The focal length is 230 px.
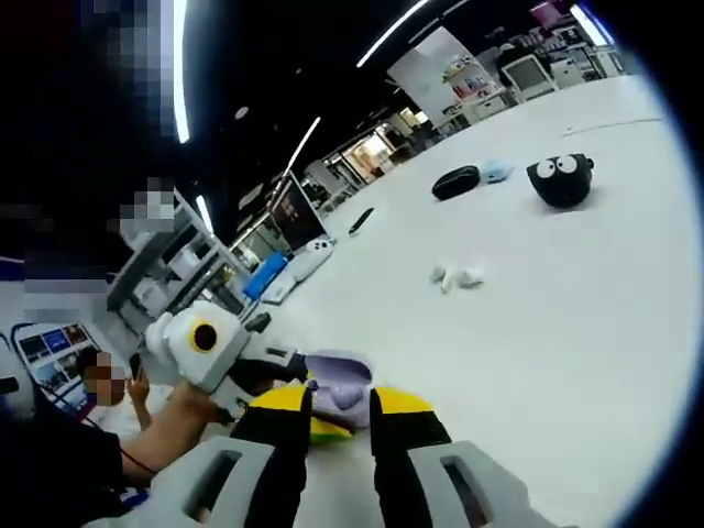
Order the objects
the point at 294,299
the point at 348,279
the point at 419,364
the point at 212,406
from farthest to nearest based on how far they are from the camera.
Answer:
the point at 294,299, the point at 348,279, the point at 212,406, the point at 419,364

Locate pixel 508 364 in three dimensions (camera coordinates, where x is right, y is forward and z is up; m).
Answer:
(0.092, 0.099, -0.049)

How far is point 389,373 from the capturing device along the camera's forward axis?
0.164m

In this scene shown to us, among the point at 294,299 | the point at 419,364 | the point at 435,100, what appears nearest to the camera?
the point at 419,364

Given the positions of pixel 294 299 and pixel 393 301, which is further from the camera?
pixel 294 299

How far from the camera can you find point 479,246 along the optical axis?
195mm

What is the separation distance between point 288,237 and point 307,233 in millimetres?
173

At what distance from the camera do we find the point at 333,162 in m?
5.351

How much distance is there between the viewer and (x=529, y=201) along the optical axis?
0.174 m

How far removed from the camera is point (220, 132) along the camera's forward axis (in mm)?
2346

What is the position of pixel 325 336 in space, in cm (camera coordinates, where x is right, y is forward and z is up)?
(-2.4, 28.6, -7.4)

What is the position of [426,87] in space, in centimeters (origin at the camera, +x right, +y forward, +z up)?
(157.4, 310.3, 363.8)

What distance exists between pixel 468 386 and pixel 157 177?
3.306 m

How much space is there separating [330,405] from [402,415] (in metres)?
0.067

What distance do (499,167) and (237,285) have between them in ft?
6.924

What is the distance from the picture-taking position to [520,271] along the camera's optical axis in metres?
0.136

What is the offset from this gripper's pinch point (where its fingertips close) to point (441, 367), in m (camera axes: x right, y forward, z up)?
(0.053, 0.007, -0.004)

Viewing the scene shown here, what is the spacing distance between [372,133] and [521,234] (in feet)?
19.580

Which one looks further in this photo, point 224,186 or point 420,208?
point 224,186

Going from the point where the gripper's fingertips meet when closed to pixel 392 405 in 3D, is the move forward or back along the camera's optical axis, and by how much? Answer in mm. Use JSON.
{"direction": "back", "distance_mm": 43}

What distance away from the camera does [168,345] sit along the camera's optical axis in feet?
0.481

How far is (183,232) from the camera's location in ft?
6.808

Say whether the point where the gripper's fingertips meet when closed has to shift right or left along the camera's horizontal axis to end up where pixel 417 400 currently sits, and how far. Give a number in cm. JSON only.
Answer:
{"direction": "right", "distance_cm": 2.0}

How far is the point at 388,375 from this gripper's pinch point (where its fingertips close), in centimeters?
4.6

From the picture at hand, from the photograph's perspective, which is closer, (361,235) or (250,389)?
(250,389)

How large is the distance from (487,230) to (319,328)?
244 millimetres

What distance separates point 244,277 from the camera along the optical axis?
2.035 metres
